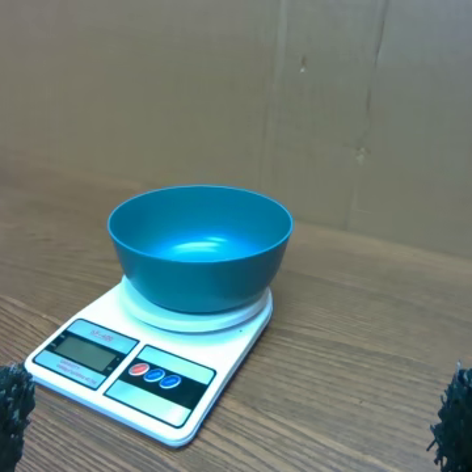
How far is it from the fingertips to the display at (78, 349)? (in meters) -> Around 0.290 meters, I'd say.
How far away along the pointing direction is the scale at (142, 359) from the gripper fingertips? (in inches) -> Looks like 7.6 inches.
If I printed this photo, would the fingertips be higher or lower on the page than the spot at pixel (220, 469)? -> The fingertips are higher in the photo.
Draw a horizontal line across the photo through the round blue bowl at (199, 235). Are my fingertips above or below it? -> In the photo, the fingertips are below the round blue bowl at (199, 235).
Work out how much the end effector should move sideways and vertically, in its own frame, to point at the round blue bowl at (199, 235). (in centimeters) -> Go 4.8 centimeters left and 12.5 centimeters down.
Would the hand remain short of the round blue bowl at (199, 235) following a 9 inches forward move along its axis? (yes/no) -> yes
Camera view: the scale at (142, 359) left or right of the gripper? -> It's left for the scale at (142, 359).
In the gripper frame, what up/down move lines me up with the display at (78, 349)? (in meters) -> Move 0.158 meters down.
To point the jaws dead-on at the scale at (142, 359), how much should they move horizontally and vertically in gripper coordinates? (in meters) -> It's 0.080 meters left and 0.160 meters down in the gripper's frame.
